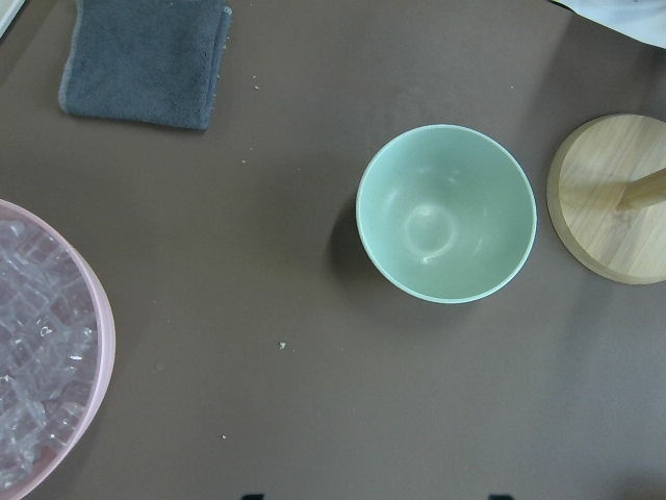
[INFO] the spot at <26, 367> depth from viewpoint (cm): 33
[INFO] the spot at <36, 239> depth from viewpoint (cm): 32
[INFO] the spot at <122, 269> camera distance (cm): 39
